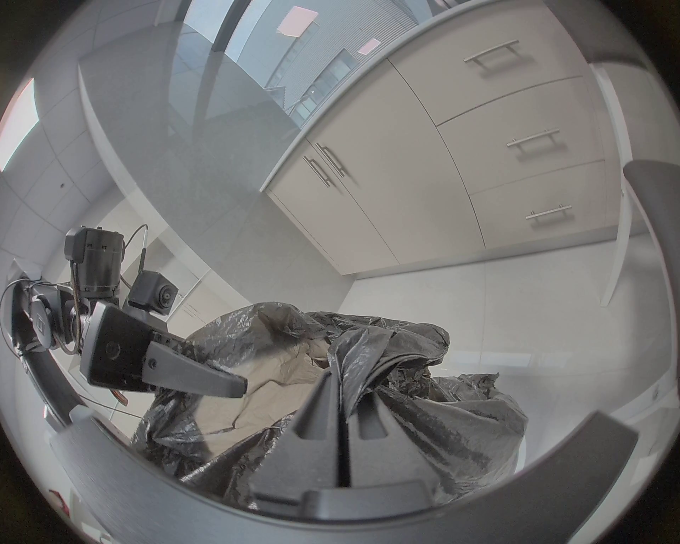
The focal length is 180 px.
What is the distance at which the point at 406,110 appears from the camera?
1.216 ft

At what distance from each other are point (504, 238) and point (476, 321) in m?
0.295

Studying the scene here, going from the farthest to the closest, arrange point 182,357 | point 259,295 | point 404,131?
point 259,295
point 404,131
point 182,357

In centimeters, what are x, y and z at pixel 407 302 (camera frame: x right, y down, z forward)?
(31.0, 13.4, 79.0)

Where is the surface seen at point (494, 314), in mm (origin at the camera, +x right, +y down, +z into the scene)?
(511, 139, 484)

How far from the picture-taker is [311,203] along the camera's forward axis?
0.804m

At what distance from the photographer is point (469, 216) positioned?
50.5cm

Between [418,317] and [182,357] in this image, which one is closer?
[182,357]

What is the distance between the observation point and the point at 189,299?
171.3 cm

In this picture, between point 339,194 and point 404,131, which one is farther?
point 339,194

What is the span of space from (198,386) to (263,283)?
79.7 cm

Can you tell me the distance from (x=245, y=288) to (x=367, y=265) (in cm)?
61.1

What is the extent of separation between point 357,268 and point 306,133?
700 mm

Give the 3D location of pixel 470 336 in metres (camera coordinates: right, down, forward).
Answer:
(0.427, 0.207, 0.498)

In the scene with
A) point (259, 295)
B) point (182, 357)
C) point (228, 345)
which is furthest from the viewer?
point (259, 295)

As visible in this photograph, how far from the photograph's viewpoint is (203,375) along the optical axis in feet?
0.268

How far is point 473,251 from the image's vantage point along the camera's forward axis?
58.7cm

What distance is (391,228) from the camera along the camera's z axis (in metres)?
0.702

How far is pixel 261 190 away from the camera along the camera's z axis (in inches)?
33.54

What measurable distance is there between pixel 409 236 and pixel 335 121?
487 millimetres

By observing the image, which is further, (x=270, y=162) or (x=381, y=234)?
(x=270, y=162)

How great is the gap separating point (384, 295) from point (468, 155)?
708 millimetres

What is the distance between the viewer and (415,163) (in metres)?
0.473
